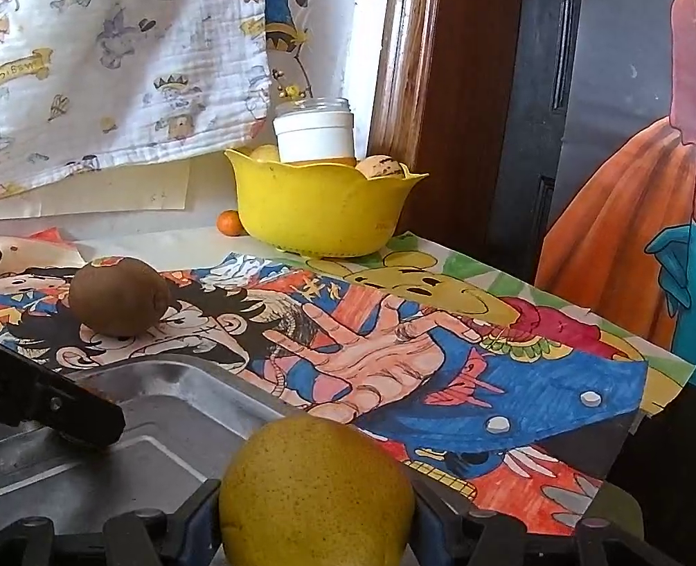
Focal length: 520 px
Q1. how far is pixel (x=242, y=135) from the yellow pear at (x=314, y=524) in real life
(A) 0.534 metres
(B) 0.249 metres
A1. A

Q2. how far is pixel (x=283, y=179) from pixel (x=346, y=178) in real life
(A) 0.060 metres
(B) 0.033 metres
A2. A

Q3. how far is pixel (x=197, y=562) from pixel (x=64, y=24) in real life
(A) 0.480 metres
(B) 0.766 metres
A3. A

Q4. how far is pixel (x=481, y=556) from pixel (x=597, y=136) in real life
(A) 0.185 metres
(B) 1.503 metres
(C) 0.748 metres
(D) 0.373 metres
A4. C

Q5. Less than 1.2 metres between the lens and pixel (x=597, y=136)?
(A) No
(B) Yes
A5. B

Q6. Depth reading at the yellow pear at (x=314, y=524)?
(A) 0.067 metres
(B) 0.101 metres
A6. B

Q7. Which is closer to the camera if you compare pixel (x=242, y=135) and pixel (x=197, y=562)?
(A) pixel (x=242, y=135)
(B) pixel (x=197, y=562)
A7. B

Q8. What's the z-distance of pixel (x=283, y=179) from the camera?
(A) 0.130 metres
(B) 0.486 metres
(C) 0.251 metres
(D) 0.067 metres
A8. B

